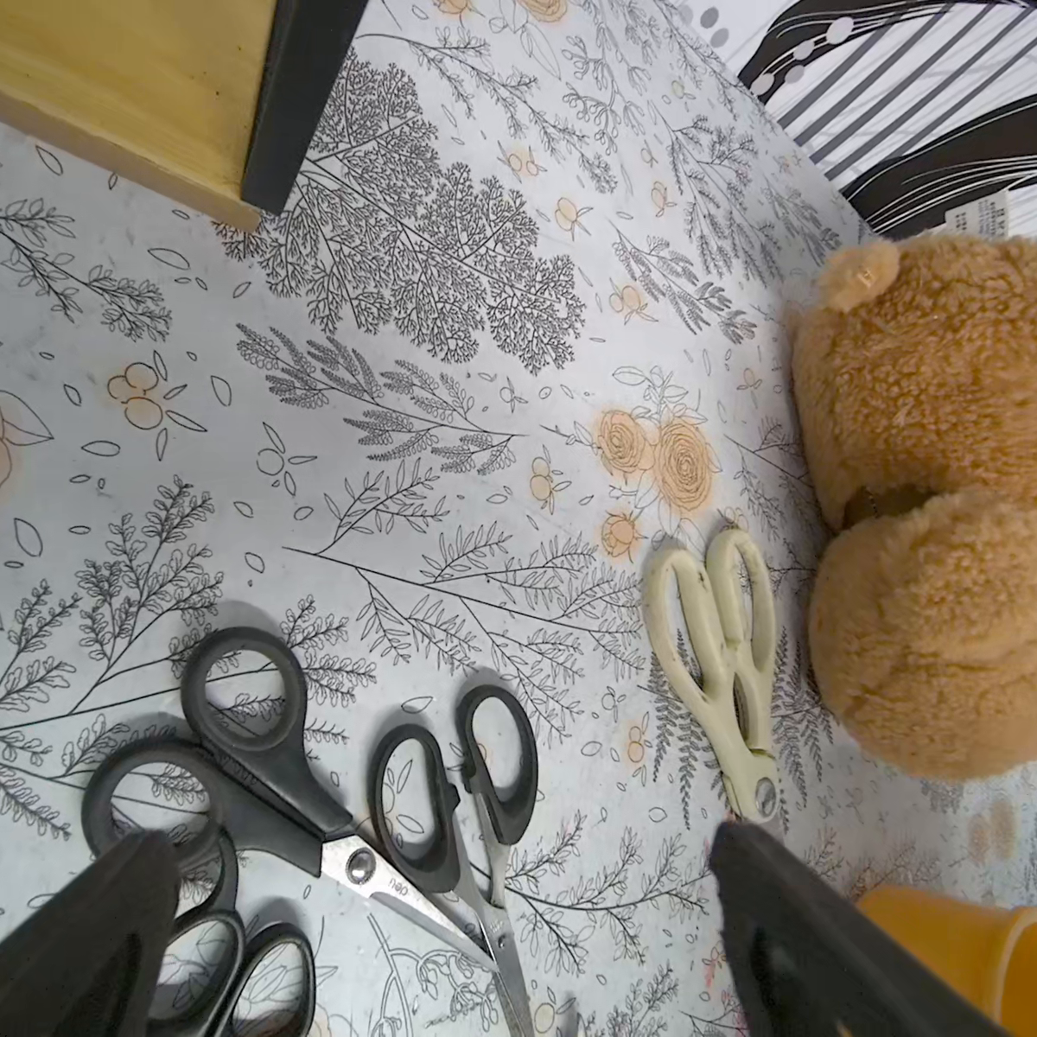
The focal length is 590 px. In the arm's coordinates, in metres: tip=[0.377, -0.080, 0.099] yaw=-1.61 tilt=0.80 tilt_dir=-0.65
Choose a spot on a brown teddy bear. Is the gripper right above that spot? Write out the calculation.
Brown teddy bear: pixel (989, 365)
Going straight down, the gripper lands at: (282, 756)
Offset right in the picture ≈ 0.273 m
Offset up in the picture ≈ 0.137 m
Picture right, in the arm's axes = (cos(yaw), sin(yaw)) = (cos(-1.61), sin(-1.61)) = (-0.039, -0.999)
Picture up, in the arm's axes = (-sin(yaw), cos(yaw)) = (0.999, -0.039)
Move = offset right * picture right + offset up * picture up = 0.273 * (-0.039, -0.999) + 0.137 * (0.999, -0.039) = (0.126, -0.278) m
Target = tip + move = (0.377, -0.080) + (0.126, -0.278) = (0.503, -0.358) m
Distance to move = sqrt(0.126^2 + (-0.278)^2) = 0.305 m
Lined up (within 0.02 m)? 0.305 >= 0.02, so no
